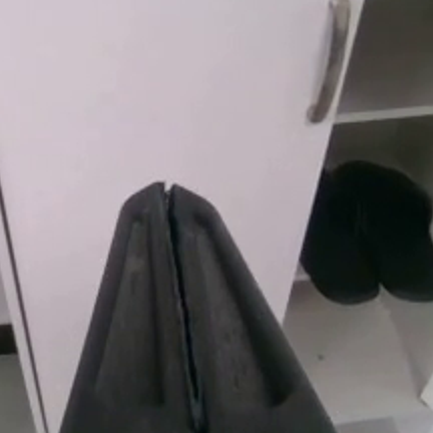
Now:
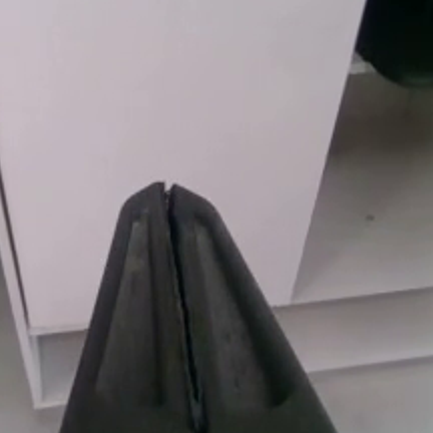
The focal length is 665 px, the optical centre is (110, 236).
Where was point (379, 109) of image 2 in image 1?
hidden
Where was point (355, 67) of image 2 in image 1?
[300, 275]
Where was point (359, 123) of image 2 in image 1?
hidden
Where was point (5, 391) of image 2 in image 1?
out of view
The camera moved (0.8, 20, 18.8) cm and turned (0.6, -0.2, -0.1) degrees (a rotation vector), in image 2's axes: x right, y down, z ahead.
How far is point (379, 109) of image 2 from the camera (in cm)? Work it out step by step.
Match in image 1: hidden, so can't triangulate
Estimated depth ≈ 83.9 cm
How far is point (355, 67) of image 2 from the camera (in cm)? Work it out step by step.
Match in image 1: (300, 275)
Lens distortion: small
With the camera's turn undone = (300, 275) rotated by (-0.6, 0.2, 0.1) degrees = (303, 282)
Parallax in y = 282 - 67 = 215 px
Pixels from centre = 282 - 236 = 46 px
Depth = (focal length * move down - pixels from centre * move ahead) / parallax = (665 * 20 - 46 * 18.8) / 215 = (13300 - 864.8) / 215 = 12435.2 / 215 = 57.8 cm
